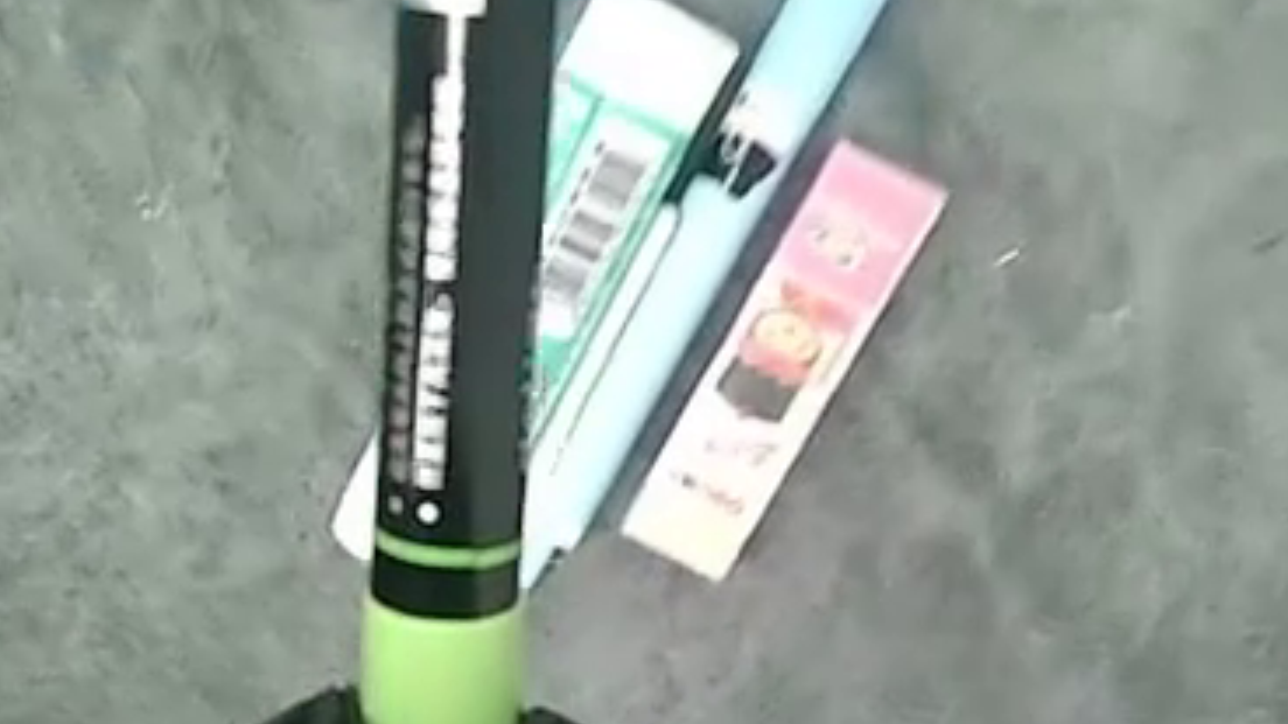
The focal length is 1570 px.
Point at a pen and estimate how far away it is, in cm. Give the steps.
Position in the image: (463, 190)
Edges: (381, 366), (528, 374)
Apparent size = sqrt((528 - 381)^2 + (374 - 366)^2) = 147 px
Actual size ≈ 1.1 cm
Depth = focal length * actual size / apparent size = 1570 * 1.1 / 147 = 11.7 cm
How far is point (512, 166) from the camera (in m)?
0.11
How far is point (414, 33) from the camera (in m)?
0.11
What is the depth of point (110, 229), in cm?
21.2
